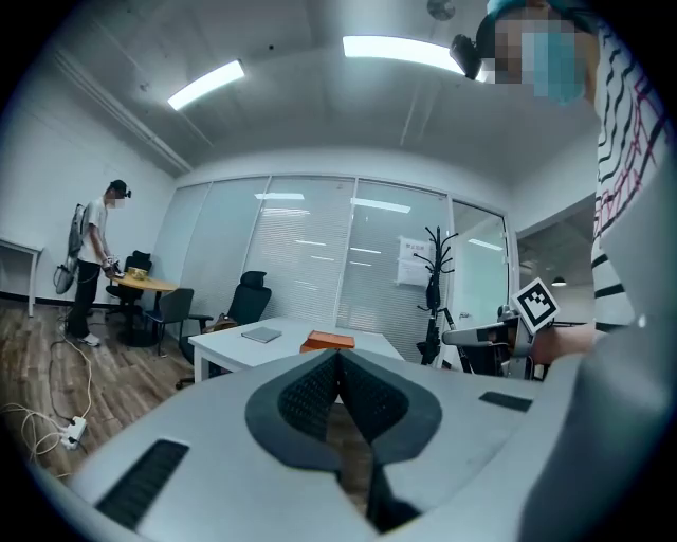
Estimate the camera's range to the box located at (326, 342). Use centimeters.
~77.6 cm
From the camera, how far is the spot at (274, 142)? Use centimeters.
~193.2 cm
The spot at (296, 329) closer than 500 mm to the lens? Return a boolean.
false
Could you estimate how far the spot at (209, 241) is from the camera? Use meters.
~1.752 m
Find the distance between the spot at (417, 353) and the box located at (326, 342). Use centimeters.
~112.4 cm
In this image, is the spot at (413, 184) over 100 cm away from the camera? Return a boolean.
true
